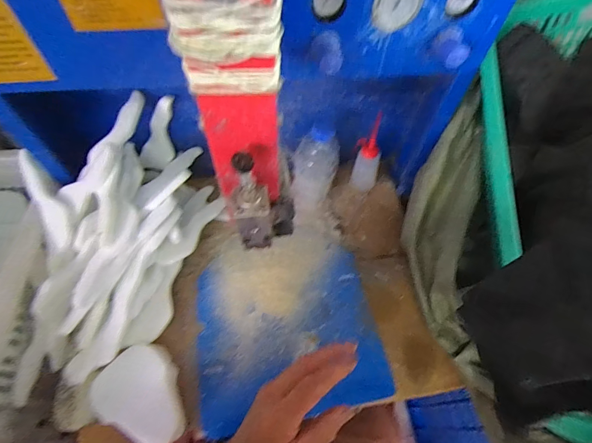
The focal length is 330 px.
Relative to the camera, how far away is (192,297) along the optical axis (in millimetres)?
590

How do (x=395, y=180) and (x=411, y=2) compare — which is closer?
(x=411, y=2)

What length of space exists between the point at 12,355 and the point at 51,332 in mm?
79

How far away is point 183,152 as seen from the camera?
2.165ft

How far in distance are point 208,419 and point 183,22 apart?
19.95 inches

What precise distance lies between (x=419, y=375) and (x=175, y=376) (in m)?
0.393

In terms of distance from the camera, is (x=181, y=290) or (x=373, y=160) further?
(x=373, y=160)

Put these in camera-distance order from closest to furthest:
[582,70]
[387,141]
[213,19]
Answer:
[213,19]
[582,70]
[387,141]

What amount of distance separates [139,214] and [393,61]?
1.437 ft

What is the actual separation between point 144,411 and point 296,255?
344mm

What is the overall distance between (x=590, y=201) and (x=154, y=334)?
65.9cm

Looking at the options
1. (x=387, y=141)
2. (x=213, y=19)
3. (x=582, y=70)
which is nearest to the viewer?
(x=213, y=19)

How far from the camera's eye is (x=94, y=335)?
51.4cm

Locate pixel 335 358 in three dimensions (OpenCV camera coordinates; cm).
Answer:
(3.6, 12.6, 30.1)

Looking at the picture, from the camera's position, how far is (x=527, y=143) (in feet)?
1.658

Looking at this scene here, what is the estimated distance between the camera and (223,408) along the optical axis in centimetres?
49.6

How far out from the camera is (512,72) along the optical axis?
491 mm

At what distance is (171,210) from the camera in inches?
21.27

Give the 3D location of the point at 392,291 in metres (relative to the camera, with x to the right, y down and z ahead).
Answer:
(0.177, 0.129, 0.605)

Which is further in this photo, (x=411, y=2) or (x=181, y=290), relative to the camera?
(x=181, y=290)

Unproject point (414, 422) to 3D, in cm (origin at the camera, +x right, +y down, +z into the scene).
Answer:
(35.9, 61.1, 99.7)

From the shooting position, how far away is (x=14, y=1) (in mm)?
337

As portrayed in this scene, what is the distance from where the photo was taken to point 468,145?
575 millimetres
